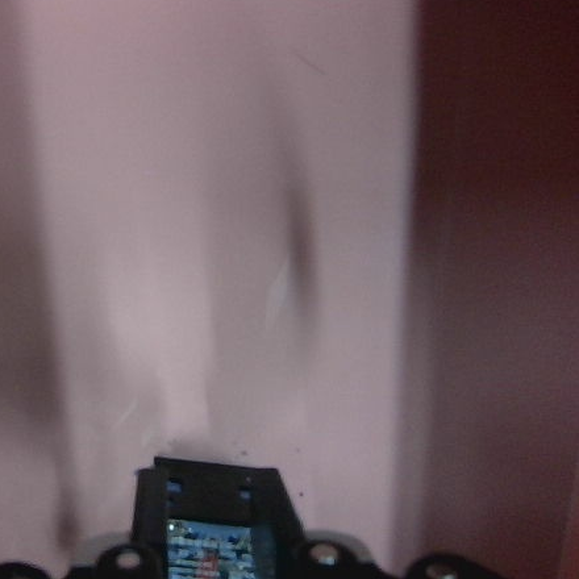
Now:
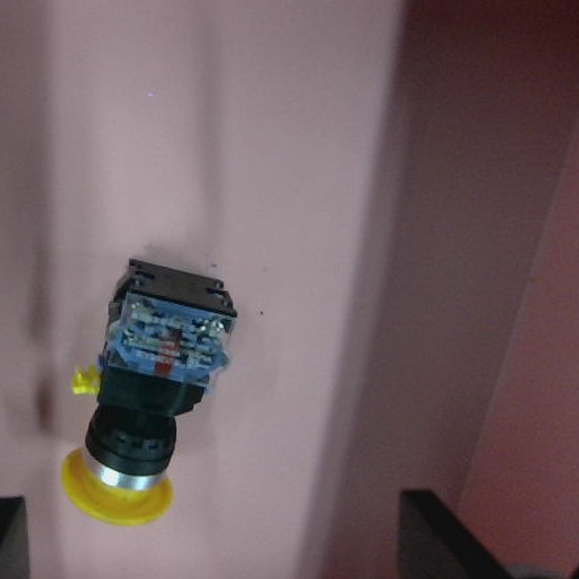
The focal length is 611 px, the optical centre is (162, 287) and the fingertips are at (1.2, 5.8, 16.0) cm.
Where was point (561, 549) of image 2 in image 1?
out of view
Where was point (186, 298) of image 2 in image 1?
[218, 513]
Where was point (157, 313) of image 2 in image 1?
[190, 535]
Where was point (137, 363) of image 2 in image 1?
out of view
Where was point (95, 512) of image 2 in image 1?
out of view
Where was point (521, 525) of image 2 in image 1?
out of view
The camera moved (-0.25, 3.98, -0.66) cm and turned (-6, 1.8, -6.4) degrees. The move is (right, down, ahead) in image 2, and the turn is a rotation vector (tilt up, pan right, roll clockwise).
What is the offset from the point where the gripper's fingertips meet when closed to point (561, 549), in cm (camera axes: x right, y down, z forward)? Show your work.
Match in image 1: out of view, so can't triangulate
Depth ≈ 19.5 cm
Right of the camera = (x - centre x) × depth / focal length = (561 - 162) × 19.5 / 611 = 12.7 cm
Down from the camera = (y - centre y) × depth / focal length = (549 - 287) × 19.5 / 611 = 8.4 cm
From the fingertips = (right, down, depth) - fingertips = (12.7, 8.4, 19.5) - (1.2, 5.8, 16.0) = (11.5, 2.6, 3.5) cm
Between the fingers? no
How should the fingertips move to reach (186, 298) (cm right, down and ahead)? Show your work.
Match in image 1: (218, 513)
Lens distortion: small
With the camera's turn undone = (218, 513) rotated by (6, -1.8, 6.4) degrees = (176, 446)
Shift in y = 446 - 298 = 148 px
Pixels from centre = 446 - 287 = 159 px
Depth = (focal length × move down - pixels from centre × move ahead) / shift = (611 × 3.98 - 159 × (-0.66)) / 148 = (2431.78 - (-104.94)) / 148 = 2536.72 / 148 = 17.1 cm
Right of the camera = (x - centre x) × depth / focal length = (186 - 162) × 17.1 / 611 = 0.7 cm
Down from the camera = (y - centre y) × depth / focal length = (298 - 287) × 17.1 / 611 = 0.3 cm
From the fingertips = (right, down, depth) - fingertips = (0.7, 0.3, 17.1) - (1.2, 5.8, 16.0) = (-0.5, -5.5, 1.1) cm
Between the fingers? no
